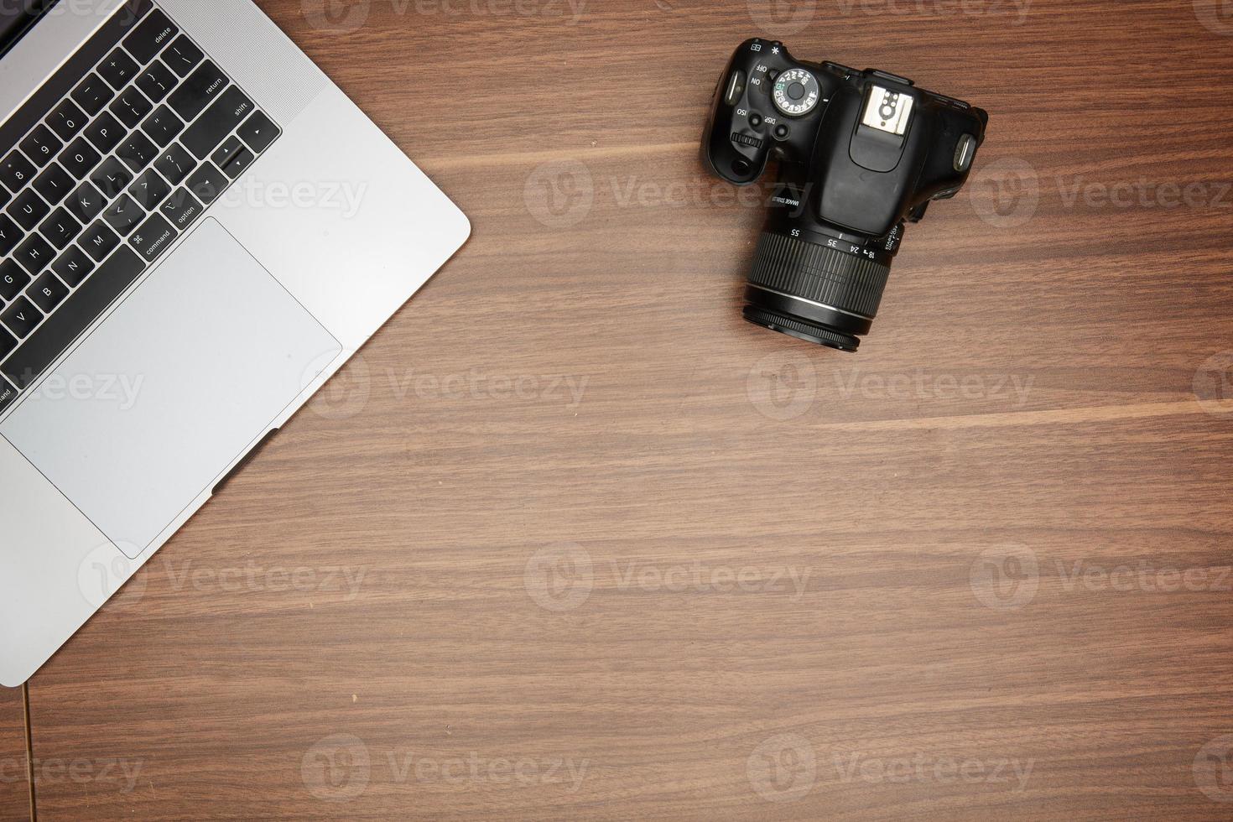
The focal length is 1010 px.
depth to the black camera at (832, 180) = 48.6 centimeters
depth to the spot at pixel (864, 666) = 54.8 centimeters
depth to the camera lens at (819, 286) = 49.8 centimeters
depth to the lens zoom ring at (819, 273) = 49.8 centimeters
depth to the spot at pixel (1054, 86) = 55.4 centimeters
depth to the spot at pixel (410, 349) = 54.5 centimeters
